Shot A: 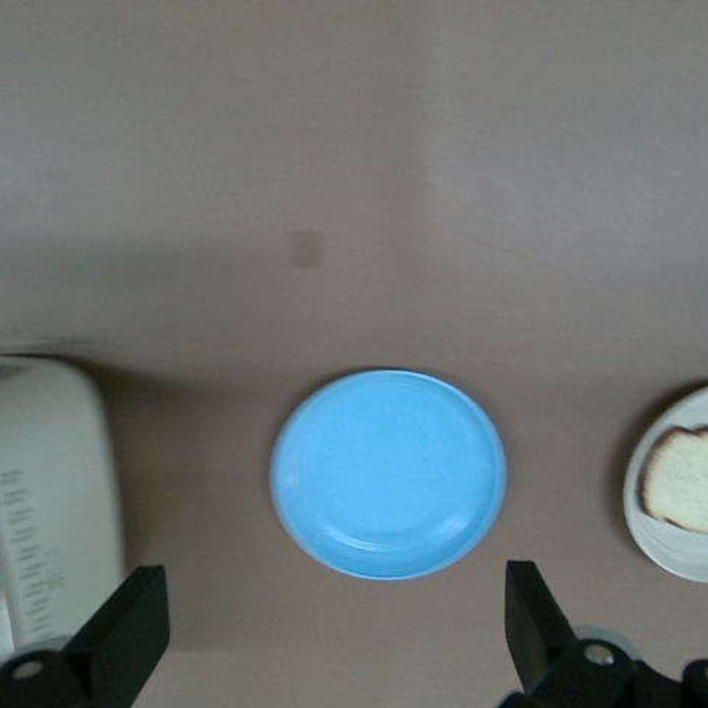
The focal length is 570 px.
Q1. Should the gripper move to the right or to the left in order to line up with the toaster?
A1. left

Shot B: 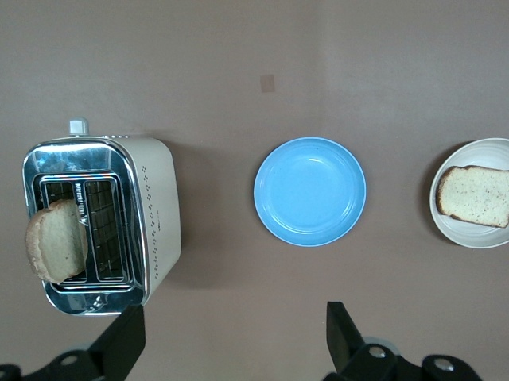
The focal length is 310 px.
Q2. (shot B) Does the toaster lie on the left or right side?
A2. left

